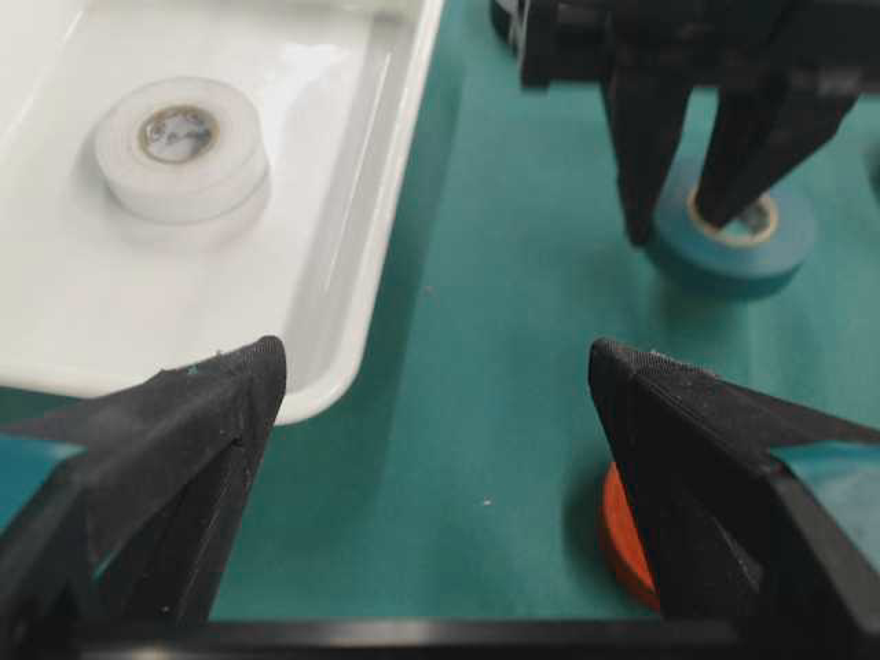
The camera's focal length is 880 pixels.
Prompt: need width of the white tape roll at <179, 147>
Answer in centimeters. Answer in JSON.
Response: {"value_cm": 7.4}

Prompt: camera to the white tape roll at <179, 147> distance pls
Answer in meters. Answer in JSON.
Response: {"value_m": 0.409}

